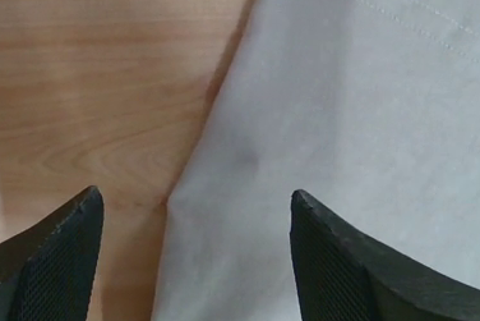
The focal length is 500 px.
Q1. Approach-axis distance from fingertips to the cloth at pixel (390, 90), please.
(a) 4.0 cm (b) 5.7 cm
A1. (a) 4.0 cm

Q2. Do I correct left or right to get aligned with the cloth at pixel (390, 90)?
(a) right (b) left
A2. (a) right

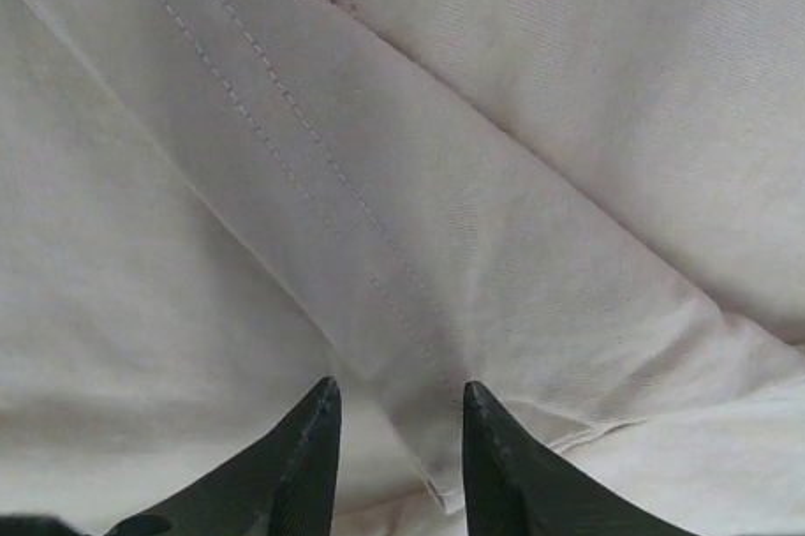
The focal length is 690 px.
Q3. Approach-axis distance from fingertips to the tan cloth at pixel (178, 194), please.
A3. 1.5 cm.

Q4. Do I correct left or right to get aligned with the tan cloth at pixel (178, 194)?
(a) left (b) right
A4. (a) left

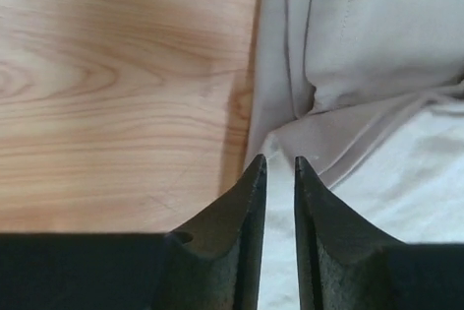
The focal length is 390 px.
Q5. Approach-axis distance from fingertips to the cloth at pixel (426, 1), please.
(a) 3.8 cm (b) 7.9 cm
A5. (b) 7.9 cm

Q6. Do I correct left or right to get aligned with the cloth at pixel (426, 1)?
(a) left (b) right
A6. (b) right

